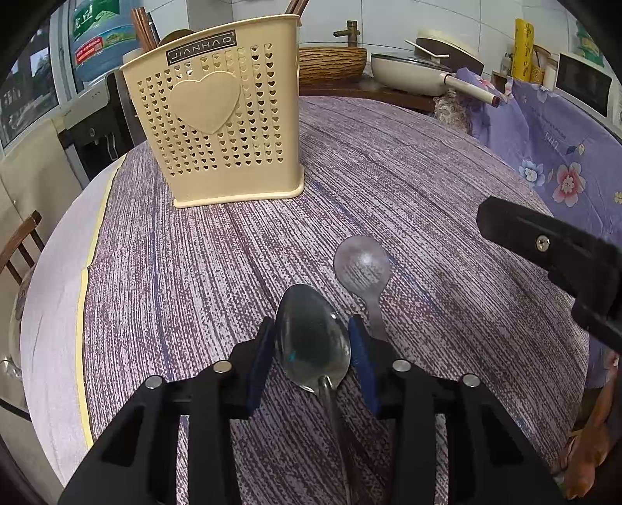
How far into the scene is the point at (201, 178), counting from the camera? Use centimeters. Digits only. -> 18.8
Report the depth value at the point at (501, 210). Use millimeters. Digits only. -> 71
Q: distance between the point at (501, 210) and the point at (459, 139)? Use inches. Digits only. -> 14.5
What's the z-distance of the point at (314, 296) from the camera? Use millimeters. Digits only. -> 119
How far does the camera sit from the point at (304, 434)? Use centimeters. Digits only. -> 9.2
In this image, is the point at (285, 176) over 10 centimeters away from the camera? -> Yes.
